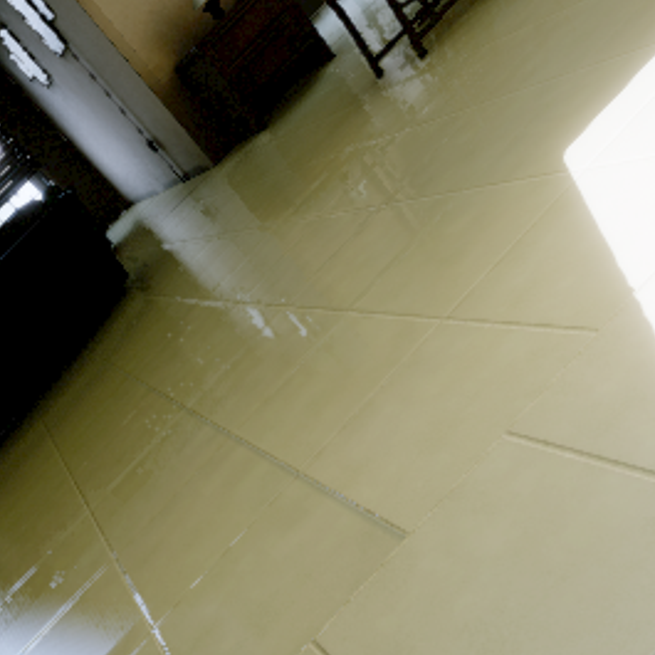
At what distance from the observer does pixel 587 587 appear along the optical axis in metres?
1.06

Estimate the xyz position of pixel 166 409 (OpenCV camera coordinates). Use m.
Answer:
(-0.61, 0.31, 2.89)

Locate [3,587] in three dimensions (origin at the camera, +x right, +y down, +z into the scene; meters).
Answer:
(-1.16, 0.93, 2.60)

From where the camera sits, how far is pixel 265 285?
3.25 m

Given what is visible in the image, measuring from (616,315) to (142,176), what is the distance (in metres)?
8.38

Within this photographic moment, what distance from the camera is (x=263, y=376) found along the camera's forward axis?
247cm

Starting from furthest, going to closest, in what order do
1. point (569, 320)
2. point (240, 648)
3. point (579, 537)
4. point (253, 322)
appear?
point (253, 322)
point (569, 320)
point (240, 648)
point (579, 537)

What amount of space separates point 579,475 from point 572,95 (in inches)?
62.8

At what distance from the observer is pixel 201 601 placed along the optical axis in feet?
5.40

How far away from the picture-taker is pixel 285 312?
281cm

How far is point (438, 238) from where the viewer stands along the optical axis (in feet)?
7.82

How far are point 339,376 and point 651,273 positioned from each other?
2.60 ft

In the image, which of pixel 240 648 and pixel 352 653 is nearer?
pixel 352 653

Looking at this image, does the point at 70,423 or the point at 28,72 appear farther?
the point at 28,72

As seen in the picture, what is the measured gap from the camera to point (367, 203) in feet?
10.3

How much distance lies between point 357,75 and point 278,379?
3601 millimetres

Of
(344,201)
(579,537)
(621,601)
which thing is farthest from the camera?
(344,201)

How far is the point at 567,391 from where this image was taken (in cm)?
143

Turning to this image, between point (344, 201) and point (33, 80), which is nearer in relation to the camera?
point (344, 201)

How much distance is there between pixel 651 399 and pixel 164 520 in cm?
133

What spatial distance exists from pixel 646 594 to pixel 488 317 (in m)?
0.90

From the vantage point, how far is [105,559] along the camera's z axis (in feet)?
7.16

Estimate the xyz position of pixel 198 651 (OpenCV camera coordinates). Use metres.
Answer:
(-0.26, 0.66, 1.50)
